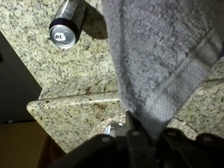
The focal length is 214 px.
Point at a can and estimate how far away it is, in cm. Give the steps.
Pixel: (65, 24)
Edges: (54, 18), (82, 27)
Size in pixels = √((82 − 54)² + (27 − 18)²) = 29 px
Physical size ≈ 6.2 cm
Depth = focal length × physical size / size in pixels = 214 × 6.2 / 29 = 45.8 cm
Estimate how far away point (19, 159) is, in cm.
201.1
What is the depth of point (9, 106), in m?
2.32
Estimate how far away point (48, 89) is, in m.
0.71
